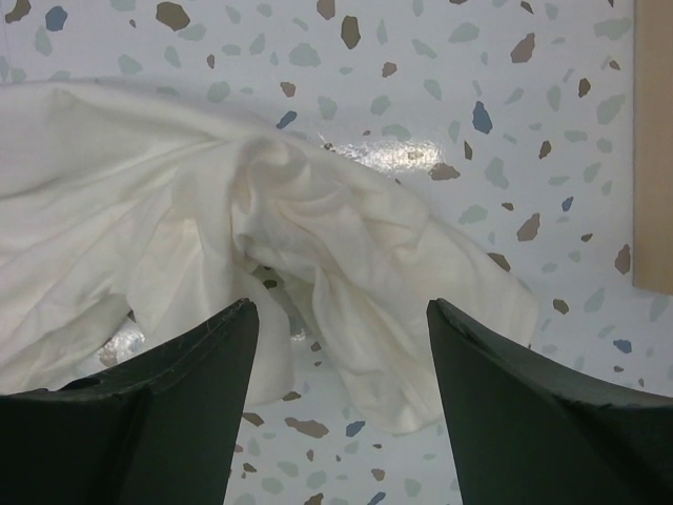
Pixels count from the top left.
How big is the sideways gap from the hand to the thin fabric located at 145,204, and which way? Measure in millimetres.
I'd say 98 millimetres left.

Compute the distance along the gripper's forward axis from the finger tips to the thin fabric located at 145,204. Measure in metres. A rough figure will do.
0.07 metres from the fingertips.

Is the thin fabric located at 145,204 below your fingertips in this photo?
No.

